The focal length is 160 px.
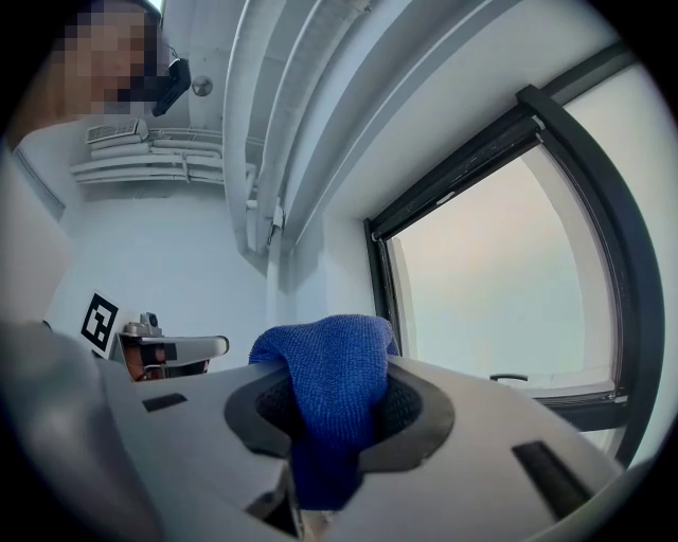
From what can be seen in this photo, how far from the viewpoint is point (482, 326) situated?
42.6cm

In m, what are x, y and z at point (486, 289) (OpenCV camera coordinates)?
(0.499, 0.063, 0.430)

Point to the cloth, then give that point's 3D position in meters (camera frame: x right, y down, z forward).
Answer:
(326, 386), at (-0.007, 0.059, 0.071)

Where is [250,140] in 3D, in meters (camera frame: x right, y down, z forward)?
(-1.047, -1.538, 1.426)

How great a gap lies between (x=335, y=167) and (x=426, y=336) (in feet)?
3.085

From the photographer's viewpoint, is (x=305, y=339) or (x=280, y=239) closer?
(x=305, y=339)

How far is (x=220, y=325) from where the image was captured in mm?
1295

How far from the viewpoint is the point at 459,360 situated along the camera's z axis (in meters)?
0.476

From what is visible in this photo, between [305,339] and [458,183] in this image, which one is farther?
[458,183]

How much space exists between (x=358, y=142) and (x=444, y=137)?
32.1 cm

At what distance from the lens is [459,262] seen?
53.1 centimetres

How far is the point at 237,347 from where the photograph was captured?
4.277 ft

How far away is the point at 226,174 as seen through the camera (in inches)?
27.07

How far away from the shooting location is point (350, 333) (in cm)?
8.5

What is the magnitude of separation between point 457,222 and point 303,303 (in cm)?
97.9

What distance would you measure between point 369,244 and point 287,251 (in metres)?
0.877

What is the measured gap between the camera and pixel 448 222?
572 mm

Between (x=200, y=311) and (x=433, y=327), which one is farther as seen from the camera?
(x=200, y=311)
